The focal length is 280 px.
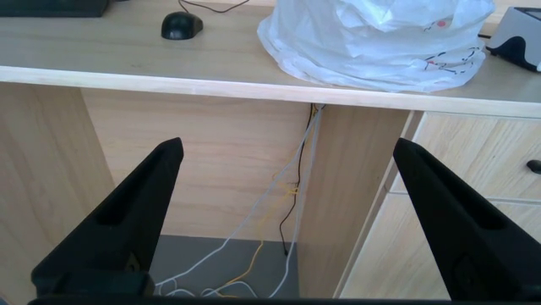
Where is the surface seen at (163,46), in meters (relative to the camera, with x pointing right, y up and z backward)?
(-0.145, 0.155, -0.380)

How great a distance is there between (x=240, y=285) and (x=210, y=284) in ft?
0.38

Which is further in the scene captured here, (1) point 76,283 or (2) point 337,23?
(2) point 337,23

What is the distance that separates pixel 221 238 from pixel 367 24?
42.59 inches

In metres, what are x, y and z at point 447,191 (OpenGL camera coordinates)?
(0.064, -0.012, -0.095)

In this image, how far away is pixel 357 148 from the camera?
1.602 ft

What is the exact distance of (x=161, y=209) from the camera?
106 millimetres

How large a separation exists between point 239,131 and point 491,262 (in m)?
0.80

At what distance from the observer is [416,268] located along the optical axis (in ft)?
1.54

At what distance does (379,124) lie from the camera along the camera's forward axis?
40.1 cm

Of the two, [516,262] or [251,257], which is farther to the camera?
[251,257]

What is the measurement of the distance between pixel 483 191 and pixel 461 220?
0.40 m

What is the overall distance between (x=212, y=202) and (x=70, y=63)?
0.79m

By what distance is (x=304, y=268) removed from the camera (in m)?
0.94

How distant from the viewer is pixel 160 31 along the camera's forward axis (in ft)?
1.41

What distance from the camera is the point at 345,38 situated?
242mm

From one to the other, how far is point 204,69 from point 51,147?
0.63 meters

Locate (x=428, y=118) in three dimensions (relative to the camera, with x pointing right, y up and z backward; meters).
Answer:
(0.189, 0.045, -0.313)

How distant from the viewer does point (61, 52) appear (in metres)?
0.35

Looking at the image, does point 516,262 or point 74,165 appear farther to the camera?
point 74,165

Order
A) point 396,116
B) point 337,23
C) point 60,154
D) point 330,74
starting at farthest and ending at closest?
point 60,154 → point 396,116 → point 330,74 → point 337,23

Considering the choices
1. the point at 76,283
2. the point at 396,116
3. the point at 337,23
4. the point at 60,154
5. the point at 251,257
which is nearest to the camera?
the point at 76,283

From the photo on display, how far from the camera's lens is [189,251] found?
44.28 inches
